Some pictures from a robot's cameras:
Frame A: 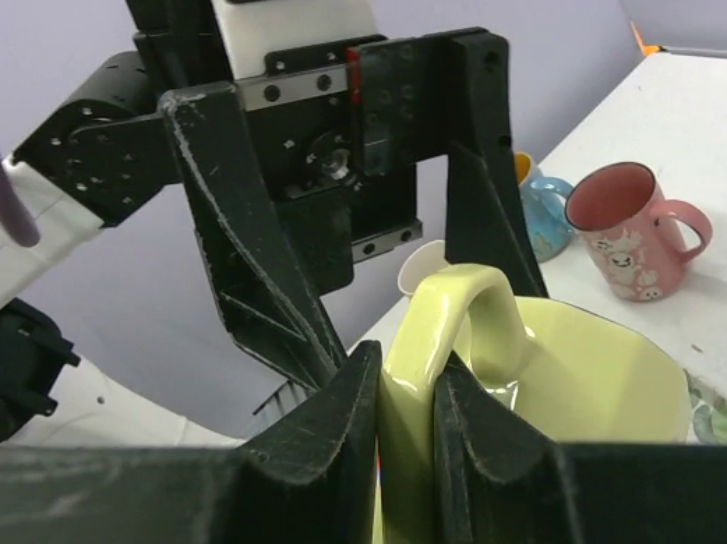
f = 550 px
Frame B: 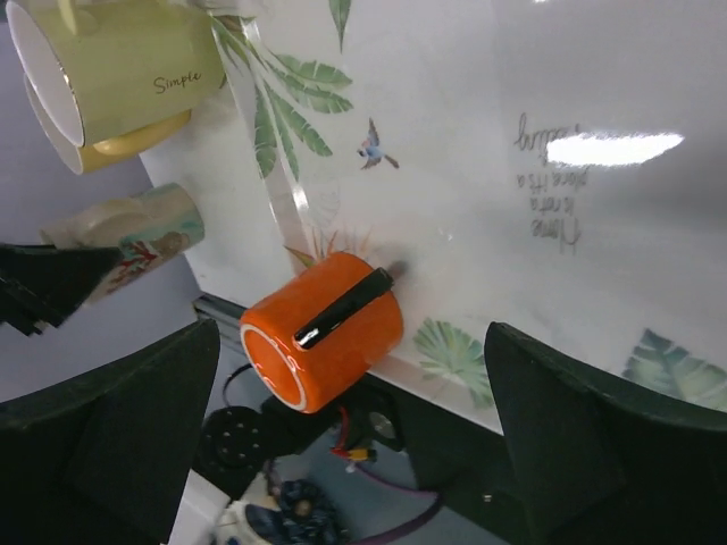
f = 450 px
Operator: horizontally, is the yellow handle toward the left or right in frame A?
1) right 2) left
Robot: 1
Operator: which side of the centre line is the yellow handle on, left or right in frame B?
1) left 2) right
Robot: 1
